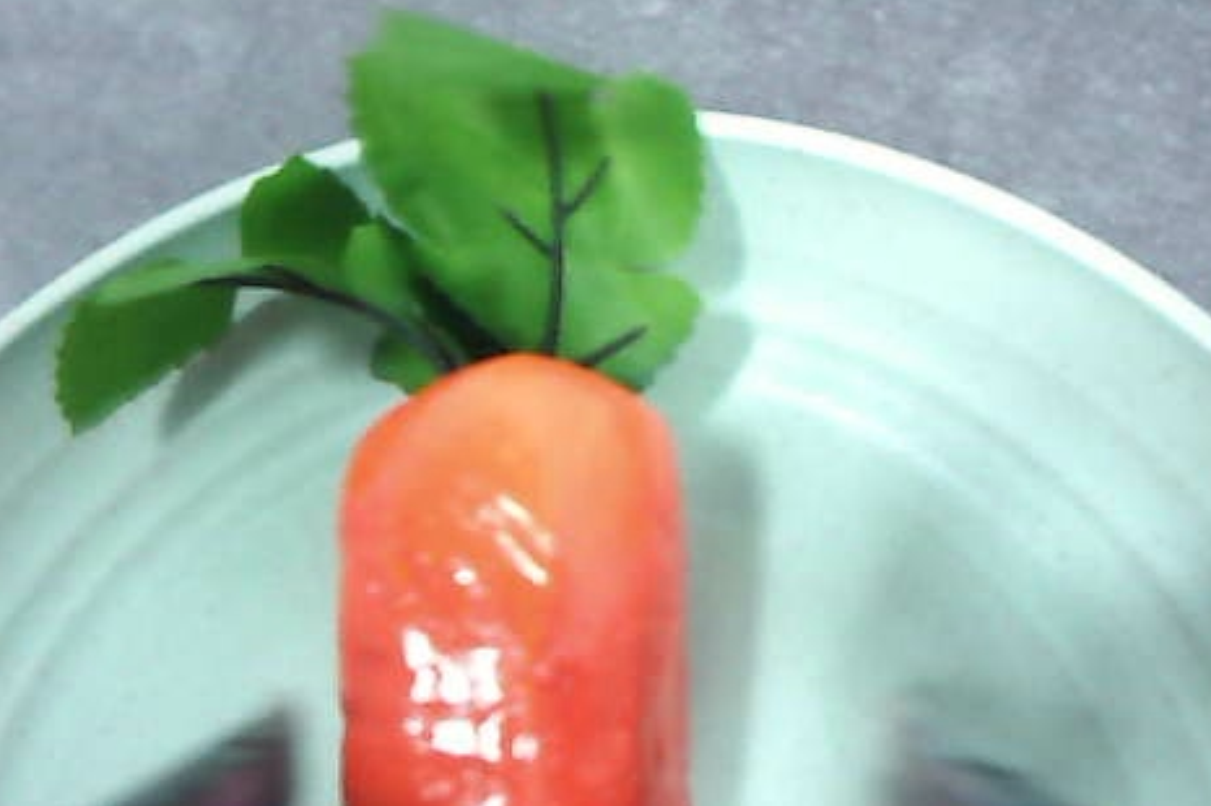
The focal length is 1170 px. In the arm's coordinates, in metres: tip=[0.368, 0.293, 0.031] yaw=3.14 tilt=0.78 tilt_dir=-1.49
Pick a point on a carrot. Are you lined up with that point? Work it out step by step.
Carrot: at (510, 718)
Going straight down, the gripper lands at: (594, 732)
Gap right in the image ≈ -0.006 m
Gap up in the image ≈ -0.004 m
Image right, in the arm's axes = (cos(yaw), sin(yaw)) = (cos(3.14), sin(3.14)) = (-1.000, 0.002)
Image up, in the arm's axes = (-sin(yaw), cos(yaw)) = (-0.002, -1.000)
Move = gap right × image right + gap up × image up = -0.006 × (-1.000, 0.002) + (-0.004) × (-0.002, -1.000) = (0.006, 0.004) m
New position = tip + move = (0.368, 0.293) + (0.006, 0.004) = (0.374, 0.297) m
Length of the move = √(0.006² + 0.004²) = 0.007 m
Lined up (within 0.02 m)? 0.007 < 0.02, so yes
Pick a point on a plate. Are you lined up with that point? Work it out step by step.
Plate: at (991, 539)
Going straight down, the gripper lands at: (594, 732)
Gap right in the image ≈ 0.050 m
Gap up in the image ≈ 0.027 m
Image right, in the arm's axes = (cos(yaw), sin(yaw)) = (cos(3.14), sin(3.14)) = (-1.000, 0.002)
Image up, in the arm's axes = (-sin(yaw), cos(yaw)) = (-0.002, -1.000)
Move = gap right × image right + gap up × image up = 0.050 × (-1.000, 0.002) + 0.027 × (-0.002, -1.000) = (-0.050, -0.027) m
New position = tip + move = (0.368, 0.293) + (-0.050, -0.027) = (0.318, 0.266) m
Length of the move = √((-0.050)² + (-0.027)²) = 0.057 m
Lined up (within 0.02 m)? 0.057 ≥ 0.02, so no
